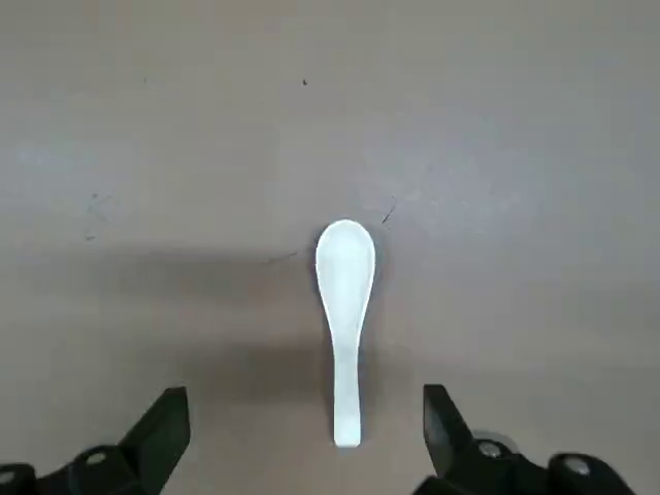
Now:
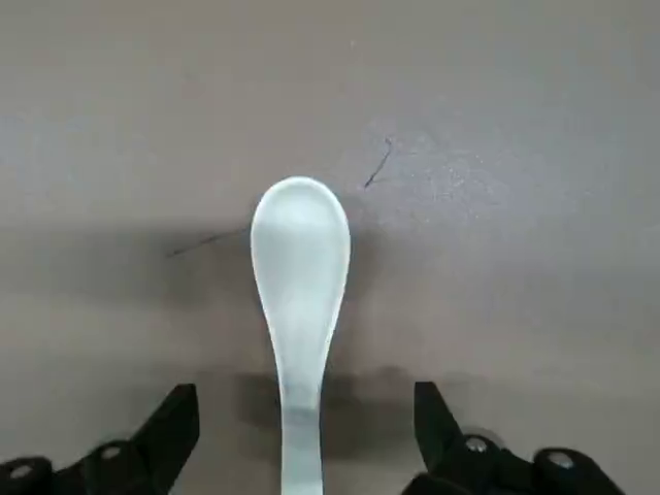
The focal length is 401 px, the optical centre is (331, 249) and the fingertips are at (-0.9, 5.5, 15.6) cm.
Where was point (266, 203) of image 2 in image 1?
[325, 236]
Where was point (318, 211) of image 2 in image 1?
[356, 242]
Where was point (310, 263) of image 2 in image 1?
[352, 273]
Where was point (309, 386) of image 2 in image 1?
[351, 348]
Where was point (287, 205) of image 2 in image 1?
[337, 238]
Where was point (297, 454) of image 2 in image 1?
[344, 391]
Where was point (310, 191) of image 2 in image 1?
[352, 228]
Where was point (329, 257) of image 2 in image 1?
[364, 271]
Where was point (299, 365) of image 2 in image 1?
[344, 336]
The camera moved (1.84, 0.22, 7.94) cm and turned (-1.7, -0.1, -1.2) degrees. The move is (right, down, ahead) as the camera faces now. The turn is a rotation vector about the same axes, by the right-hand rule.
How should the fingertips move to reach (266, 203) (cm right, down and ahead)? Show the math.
Same point in image 1: (325, 236)
Lens distortion: small
Without the rotation = (325, 236) rotated by (1.7, 0.1, 1.2) degrees = (326, 224)
Shift in x = 326 - 266 = 60 px
Pixels from centre = 326 - 331 = -5 px
Depth = (focal length * move right - pixels from centre * move ahead) / shift = (401 * 1.84 - (-5) * 7.94) / 60 = (737.84 - (-39.7)) / 60 = 777.54 / 60 = 13.0 cm
Right of the camera = (x - centre x) * depth / focal length = (266 - 331) * 13.0 / 401 = -2.1 cm
Down from the camera = (y - centre y) * depth / focal length = (203 - 249) * 13.0 / 401 = -1.5 cm
From the fingertips = (right, down, depth) - fingertips = (-2.1, -1.5, 13.0) - (-0.9, 5.5, 15.6) = (-1.2, -7.0, -2.6) cm
Is that point where the fingertips would close? no
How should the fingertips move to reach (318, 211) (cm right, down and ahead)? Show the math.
Same point in image 1: (356, 242)
Lens distortion: small
Without the rotation = (356, 242) rotated by (1.7, 0.1, 1.2) degrees = (357, 231)
Shift in x = 357 - 318 = 39 px
Pixels from centre = 357 - 331 = 26 px
Depth = (focal length * move right - pixels from centre * move ahead) / shift = (401 * 1.84 - 26 * 7.94) / 39 = (737.84 - 206.44) / 39 = 531.4 / 39 = 13.6 cm
Right of the camera = (x - centre x) * depth / focal length = (318 - 331) * 13.6 / 401 = -0.4 cm
Down from the camera = (y - centre y) * depth / focal length = (211 - 249) * 13.6 / 401 = -1.3 cm
From the fingertips = (right, down, depth) - fingertips = (-0.4, -1.3, 13.6) - (-0.9, 5.5, 15.6) = (0.5, -6.8, -2.0) cm
Is that point where the fingertips would close? no
